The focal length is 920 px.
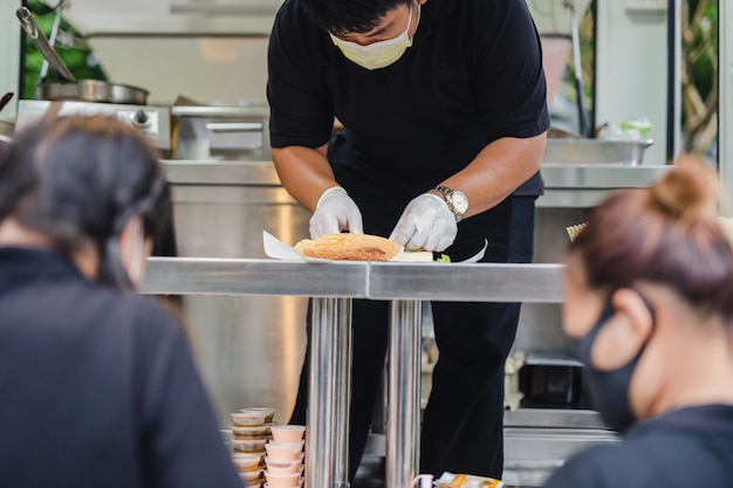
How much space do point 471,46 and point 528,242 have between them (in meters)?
0.55

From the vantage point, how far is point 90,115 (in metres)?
0.96

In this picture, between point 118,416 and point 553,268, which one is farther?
point 553,268

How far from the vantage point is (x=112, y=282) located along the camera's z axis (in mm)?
905

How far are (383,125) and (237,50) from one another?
2.04 metres

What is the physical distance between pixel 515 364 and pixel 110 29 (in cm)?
239

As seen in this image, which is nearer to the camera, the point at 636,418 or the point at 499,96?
the point at 636,418

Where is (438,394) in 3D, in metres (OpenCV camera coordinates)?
(0.18, 0.38, 2.32)

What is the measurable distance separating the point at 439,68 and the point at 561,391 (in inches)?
54.3

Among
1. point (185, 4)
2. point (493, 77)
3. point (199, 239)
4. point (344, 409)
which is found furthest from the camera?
point (185, 4)

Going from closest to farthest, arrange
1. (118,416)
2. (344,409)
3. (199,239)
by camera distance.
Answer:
(118,416) < (344,409) < (199,239)

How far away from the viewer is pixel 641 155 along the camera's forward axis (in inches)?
124

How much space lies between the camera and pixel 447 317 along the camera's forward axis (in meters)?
2.27

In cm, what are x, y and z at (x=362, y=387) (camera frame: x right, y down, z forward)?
(-1, 36, 231)

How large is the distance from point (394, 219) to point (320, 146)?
0.29m

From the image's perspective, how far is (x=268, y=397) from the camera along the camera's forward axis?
3189 mm

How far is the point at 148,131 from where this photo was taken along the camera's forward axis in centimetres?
332

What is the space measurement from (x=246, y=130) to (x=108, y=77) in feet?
3.25

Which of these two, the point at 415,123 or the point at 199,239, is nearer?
the point at 415,123

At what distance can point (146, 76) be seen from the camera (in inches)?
163

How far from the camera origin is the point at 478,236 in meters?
2.33

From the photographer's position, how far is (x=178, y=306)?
3.20 meters

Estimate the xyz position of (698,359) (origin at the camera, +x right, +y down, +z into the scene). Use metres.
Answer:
(0.33, 0.12, 0.91)
